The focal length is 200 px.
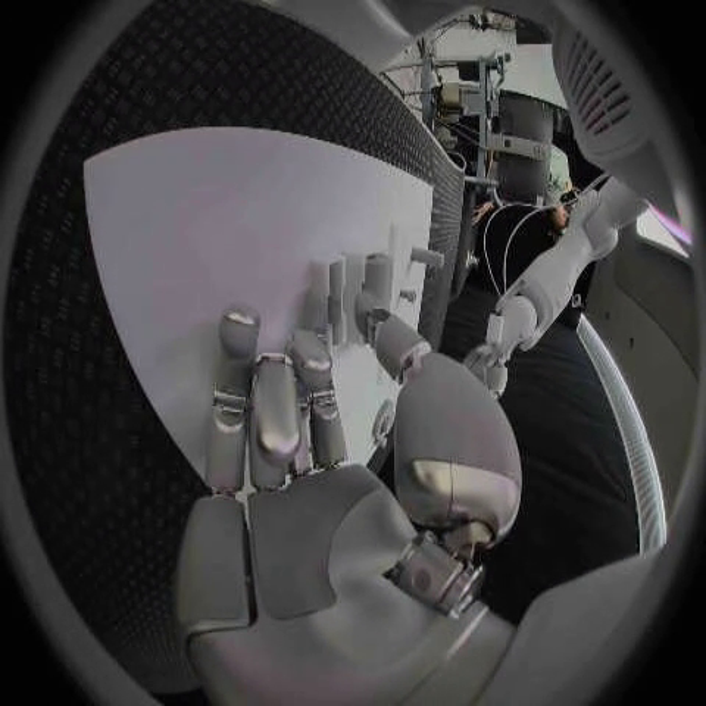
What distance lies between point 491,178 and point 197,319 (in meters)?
1.44

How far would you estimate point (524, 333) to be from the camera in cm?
30.1

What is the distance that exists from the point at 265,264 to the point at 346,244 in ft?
0.23

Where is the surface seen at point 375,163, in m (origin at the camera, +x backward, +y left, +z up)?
(-0.146, -0.026, 0.135)

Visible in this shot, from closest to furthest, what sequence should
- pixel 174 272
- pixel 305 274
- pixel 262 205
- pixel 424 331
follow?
pixel 174 272 < pixel 262 205 < pixel 305 274 < pixel 424 331

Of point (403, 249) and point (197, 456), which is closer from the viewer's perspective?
point (197, 456)

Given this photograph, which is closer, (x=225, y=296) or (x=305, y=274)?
(x=225, y=296)

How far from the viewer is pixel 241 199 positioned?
3.07 inches

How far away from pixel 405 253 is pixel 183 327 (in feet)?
0.78

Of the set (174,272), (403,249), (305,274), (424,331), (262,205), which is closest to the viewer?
(174,272)

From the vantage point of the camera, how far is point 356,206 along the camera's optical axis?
14.3 centimetres

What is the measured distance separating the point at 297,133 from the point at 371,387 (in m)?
0.23

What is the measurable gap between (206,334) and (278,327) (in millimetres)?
45

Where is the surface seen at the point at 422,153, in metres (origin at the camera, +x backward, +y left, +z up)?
(-0.223, -0.111, 0.233)

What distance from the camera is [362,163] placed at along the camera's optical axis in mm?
134

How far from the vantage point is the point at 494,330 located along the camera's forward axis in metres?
0.34

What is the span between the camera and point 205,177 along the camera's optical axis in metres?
0.06

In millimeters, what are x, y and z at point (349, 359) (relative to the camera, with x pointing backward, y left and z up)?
(-196, -2, -7)

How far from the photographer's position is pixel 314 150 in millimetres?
99

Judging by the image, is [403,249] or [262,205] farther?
[403,249]

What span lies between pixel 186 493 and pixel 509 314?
0.52m

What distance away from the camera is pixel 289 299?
0.12 meters

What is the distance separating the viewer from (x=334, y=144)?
0.11 metres
